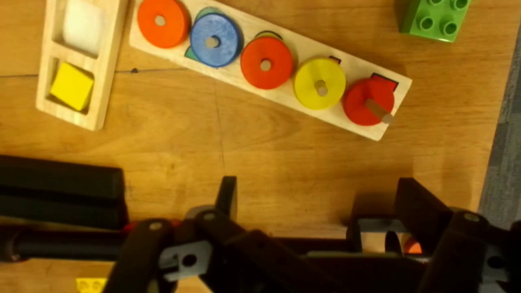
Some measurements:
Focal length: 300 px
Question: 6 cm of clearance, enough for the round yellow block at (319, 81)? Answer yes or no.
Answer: Yes

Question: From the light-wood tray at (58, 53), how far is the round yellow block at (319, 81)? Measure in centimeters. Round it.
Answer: That's roughly 21 cm.

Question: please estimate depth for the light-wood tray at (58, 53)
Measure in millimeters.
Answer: I'd estimate 245 mm.

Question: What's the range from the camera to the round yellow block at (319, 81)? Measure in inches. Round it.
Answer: 9 in, roughly.

